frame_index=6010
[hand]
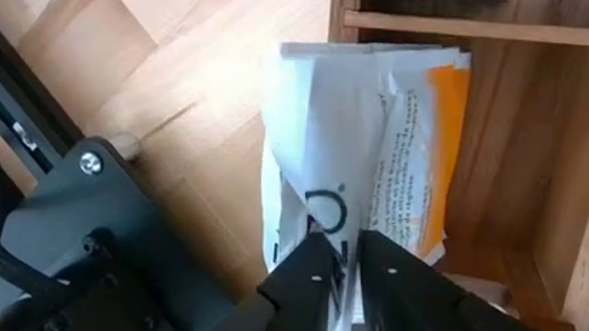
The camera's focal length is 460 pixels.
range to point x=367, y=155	10.7 cm.
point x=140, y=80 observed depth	19.7 cm.
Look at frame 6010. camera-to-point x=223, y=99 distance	18.9 cm.
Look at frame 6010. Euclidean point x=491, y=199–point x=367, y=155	8.0 cm.
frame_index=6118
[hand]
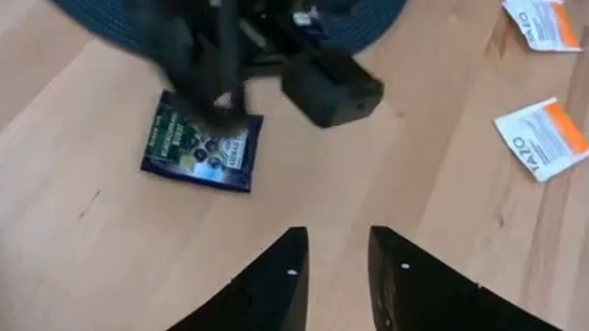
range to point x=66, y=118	30.8 cm.
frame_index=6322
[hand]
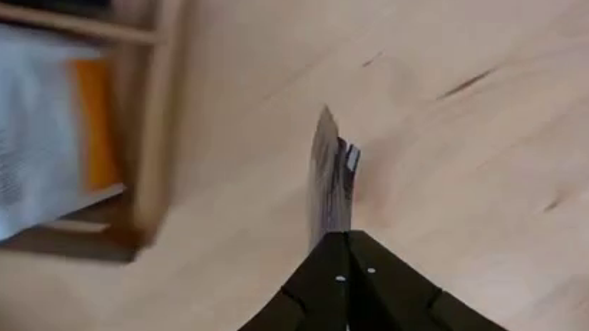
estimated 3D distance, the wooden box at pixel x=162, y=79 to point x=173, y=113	5.1 cm.
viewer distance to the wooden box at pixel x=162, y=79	17.0 cm.
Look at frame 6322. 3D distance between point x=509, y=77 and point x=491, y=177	5.3 cm.
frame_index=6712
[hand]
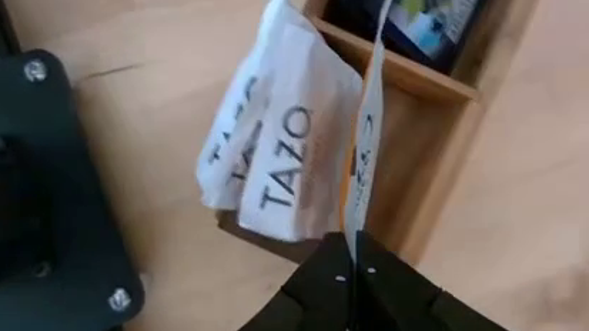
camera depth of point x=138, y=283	20.3 cm.
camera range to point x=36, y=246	19.4 cm.
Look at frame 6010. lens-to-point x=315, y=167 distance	10.0 cm.
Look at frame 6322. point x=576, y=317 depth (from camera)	28.0 cm.
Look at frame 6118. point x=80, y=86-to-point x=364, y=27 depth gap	9.3 cm.
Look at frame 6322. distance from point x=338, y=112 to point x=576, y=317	19.8 cm.
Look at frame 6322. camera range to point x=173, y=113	22.0 cm.
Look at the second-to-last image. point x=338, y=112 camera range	22.9 cm.
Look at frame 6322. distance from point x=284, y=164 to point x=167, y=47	8.9 cm.
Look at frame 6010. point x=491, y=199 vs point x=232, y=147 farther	Point x=232, y=147.
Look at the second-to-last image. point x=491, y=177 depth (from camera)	24.9 cm.
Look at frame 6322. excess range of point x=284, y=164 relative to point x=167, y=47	6.6 cm.
